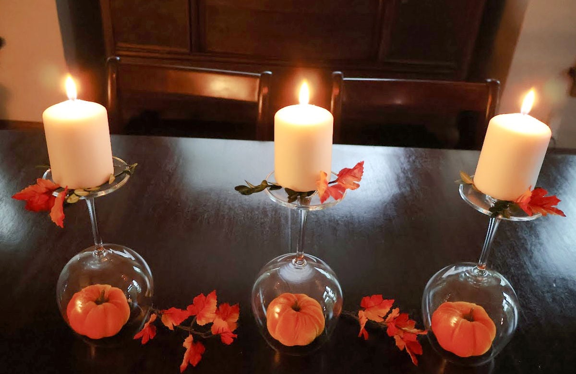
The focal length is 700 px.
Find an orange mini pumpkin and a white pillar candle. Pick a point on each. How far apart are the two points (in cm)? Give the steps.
Orange mini pumpkin: at (98, 311), depth ≈ 86.4 cm
White pillar candle: at (78, 141), depth ≈ 80.6 cm
Offset in the image plane ≈ 20.6 cm
Depth offset = 86.4 − 80.6 = 5.8 cm
Distance = √(offset in the image plane² + depth offset²) = √(20.6² + 5.8²) = 21.4 cm
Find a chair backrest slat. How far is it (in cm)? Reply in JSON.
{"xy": [412, 100], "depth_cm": 159.7}
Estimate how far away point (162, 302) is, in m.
0.963
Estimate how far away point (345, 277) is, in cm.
103.3
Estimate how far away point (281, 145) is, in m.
0.819
